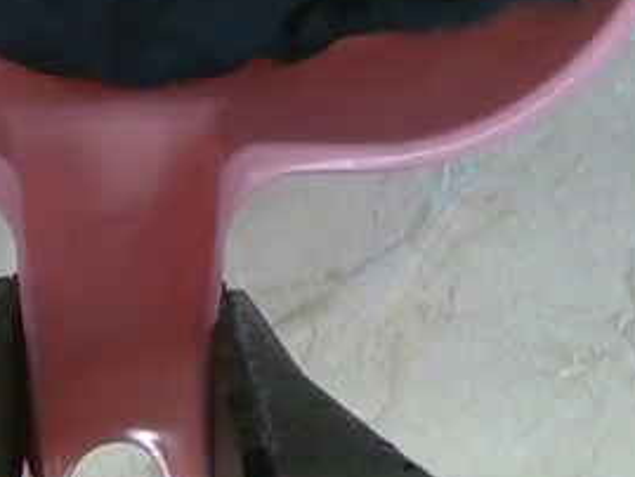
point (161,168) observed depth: 0.128 m.
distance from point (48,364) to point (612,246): 0.112 m.
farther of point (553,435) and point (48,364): Point (553,435).
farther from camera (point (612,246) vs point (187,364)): Point (612,246).
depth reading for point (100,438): 0.137 m.
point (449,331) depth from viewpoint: 0.206 m.
